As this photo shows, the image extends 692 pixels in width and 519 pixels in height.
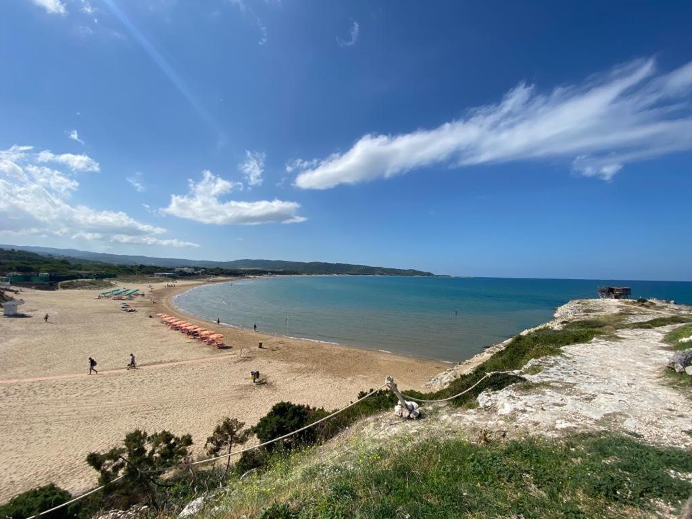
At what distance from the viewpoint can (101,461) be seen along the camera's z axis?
702 centimetres

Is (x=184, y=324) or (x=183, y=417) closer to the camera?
(x=183, y=417)

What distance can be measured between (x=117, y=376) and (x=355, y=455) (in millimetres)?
20289

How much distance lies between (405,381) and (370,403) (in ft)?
38.5

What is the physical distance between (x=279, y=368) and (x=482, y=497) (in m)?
20.1

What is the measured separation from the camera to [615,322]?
63.4ft

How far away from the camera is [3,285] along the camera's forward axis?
2414 inches

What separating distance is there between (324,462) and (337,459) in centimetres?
26

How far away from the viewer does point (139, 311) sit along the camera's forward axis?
44.0m

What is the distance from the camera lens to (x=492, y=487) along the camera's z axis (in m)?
4.01

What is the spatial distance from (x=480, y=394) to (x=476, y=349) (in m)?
23.3

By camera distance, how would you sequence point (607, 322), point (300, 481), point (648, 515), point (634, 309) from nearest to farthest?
1. point (648, 515)
2. point (300, 481)
3. point (607, 322)
4. point (634, 309)

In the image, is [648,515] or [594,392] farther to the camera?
[594,392]

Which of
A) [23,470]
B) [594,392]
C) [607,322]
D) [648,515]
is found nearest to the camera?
[648,515]

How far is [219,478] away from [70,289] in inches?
3350

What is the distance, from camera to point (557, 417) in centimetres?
639

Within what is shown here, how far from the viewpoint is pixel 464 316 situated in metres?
48.8

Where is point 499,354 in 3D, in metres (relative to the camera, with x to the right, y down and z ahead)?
(7.76, 4.79, 15.02)

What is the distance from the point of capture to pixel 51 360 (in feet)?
69.9

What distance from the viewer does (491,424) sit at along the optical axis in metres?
6.42

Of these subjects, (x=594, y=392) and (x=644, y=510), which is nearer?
(x=644, y=510)

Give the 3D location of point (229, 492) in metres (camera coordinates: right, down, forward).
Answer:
(-2.18, 4.35, 5.56)

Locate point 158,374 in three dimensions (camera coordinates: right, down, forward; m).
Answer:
(-12.35, 7.59, 19.61)
